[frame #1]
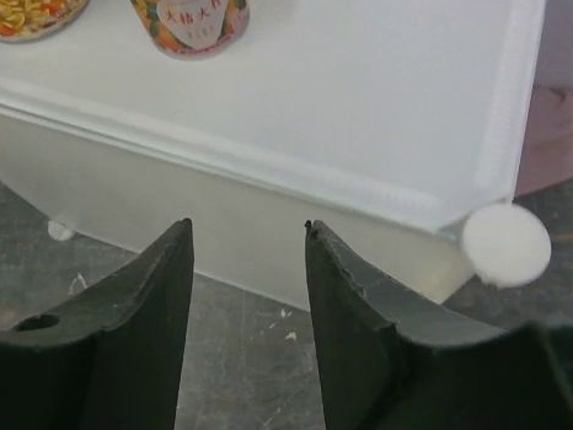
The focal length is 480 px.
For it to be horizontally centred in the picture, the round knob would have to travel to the left.
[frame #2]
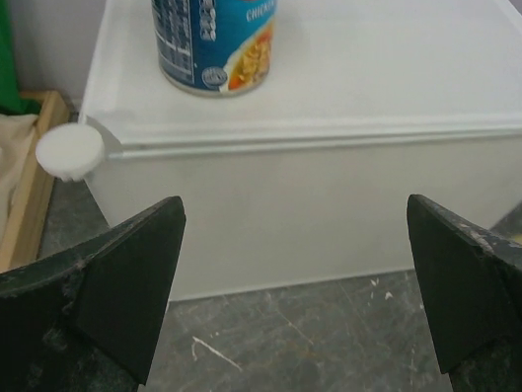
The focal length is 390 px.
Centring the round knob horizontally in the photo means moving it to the right.
